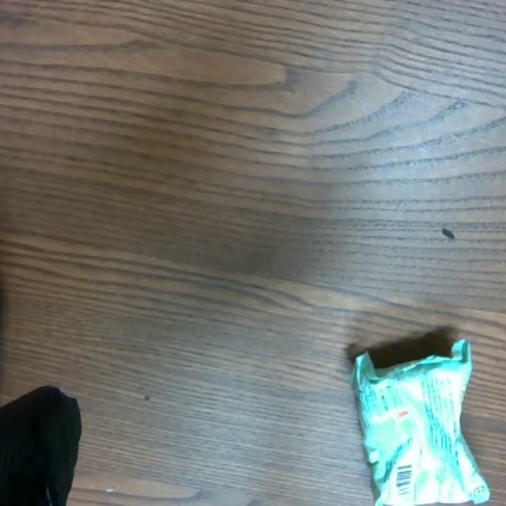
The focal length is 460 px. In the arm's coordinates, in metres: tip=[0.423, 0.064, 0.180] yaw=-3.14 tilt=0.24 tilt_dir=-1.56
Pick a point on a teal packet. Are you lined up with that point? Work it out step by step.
Teal packet: pixel (425, 471)
Spot straight below the gripper: (290, 245)
Gap right in the picture: about 0.087 m
Gap up in the picture: about -0.138 m
Picture right, in the arm's axes = (cos(yaw), sin(yaw)) = (cos(-3.14), sin(-3.14)) = (-1.000, -0.002)
Picture up, in the arm's axes = (-sin(yaw), cos(yaw)) = (0.002, -1.000)
Move = gap right * picture right + gap up * picture up = 0.087 * (-1.000, -0.002) + (-0.138) * (0.002, -1.000) = (-0.087, 0.138) m
Target = tip + move = (0.423, 0.064) + (-0.087, 0.138) = (0.336, 0.202) m
Length of the move = sqrt((-0.087)^2 + 0.138^2) = 0.163 m
Lined up (within 0.02 m)? 0.163 >= 0.02, so no
